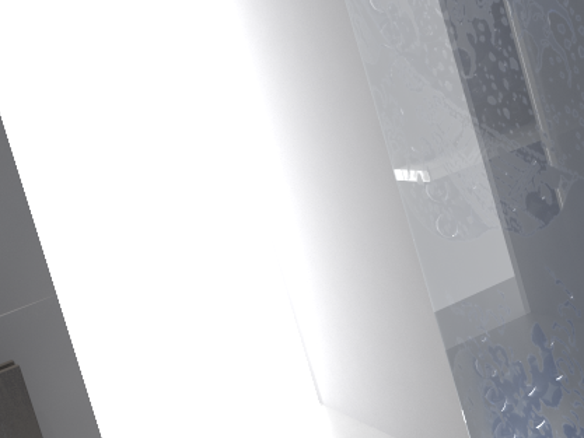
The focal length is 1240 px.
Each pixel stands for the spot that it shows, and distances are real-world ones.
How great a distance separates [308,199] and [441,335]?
771 mm

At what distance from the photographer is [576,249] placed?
8.73ft

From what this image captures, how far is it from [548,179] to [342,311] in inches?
57.4

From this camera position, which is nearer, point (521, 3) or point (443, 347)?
point (521, 3)

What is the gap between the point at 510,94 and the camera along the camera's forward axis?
2679 mm

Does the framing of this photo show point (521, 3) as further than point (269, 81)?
No

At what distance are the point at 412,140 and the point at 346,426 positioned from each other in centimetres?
137

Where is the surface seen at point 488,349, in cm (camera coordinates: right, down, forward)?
(49, 33, 317)

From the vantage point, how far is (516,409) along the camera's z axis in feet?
10.3

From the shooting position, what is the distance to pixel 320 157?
377cm

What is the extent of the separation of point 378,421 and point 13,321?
1.51 m

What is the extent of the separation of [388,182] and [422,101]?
0.42 m

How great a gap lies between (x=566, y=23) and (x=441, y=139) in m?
0.65

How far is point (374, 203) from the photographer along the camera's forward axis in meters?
3.53

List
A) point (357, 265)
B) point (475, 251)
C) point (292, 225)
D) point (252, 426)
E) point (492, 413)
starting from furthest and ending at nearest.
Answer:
point (252, 426)
point (292, 225)
point (357, 265)
point (492, 413)
point (475, 251)

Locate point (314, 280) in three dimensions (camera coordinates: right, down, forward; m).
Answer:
(0.07, 0.20, 4.15)

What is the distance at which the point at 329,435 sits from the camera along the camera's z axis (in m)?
4.16

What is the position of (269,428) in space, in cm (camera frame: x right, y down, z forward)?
(-8, 72, 439)

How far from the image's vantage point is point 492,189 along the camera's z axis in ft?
9.47

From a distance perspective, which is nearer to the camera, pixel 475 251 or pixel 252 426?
pixel 475 251

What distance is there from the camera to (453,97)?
114 inches

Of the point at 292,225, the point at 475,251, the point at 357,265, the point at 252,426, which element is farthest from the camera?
the point at 252,426

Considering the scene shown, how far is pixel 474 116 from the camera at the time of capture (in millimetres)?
2847
